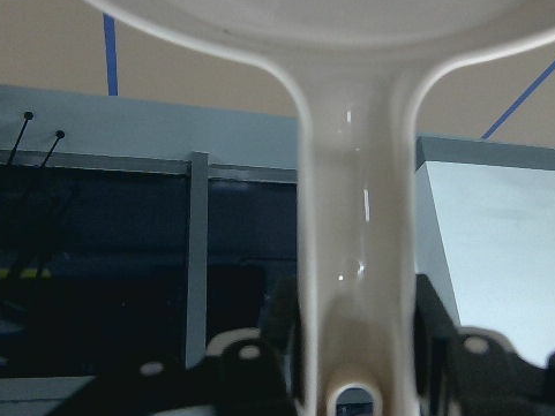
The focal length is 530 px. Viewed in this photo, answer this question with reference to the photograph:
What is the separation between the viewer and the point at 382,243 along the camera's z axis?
0.449 feet

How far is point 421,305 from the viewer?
0.129 m

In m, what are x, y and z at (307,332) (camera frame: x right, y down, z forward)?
(0.008, 0.031, 0.134)

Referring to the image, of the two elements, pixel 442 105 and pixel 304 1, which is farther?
pixel 442 105

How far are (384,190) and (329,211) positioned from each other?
0.016 metres

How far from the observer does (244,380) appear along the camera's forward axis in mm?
97

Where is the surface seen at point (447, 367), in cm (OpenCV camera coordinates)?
(3.3, 3.1, 10.4)

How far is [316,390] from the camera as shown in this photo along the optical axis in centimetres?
13.2

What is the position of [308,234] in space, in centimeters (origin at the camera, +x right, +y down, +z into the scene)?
(0.8, 0.7, 14.0)

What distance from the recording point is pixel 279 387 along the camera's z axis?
0.094 meters

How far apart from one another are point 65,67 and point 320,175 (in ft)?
1.582

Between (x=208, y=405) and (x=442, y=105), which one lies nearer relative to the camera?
(x=208, y=405)

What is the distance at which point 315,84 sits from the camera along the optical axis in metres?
0.144

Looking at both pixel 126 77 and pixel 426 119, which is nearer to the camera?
pixel 126 77

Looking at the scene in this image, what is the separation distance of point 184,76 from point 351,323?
0.485m

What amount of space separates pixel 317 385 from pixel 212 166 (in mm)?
1524

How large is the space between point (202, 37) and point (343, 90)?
0.044 m

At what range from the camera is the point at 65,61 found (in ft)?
1.769

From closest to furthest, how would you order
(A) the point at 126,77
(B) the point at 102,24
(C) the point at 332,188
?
(C) the point at 332,188 < (B) the point at 102,24 < (A) the point at 126,77

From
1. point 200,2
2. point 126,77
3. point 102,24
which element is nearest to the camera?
point 200,2

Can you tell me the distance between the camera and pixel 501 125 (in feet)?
2.277

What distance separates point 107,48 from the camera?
52.8cm
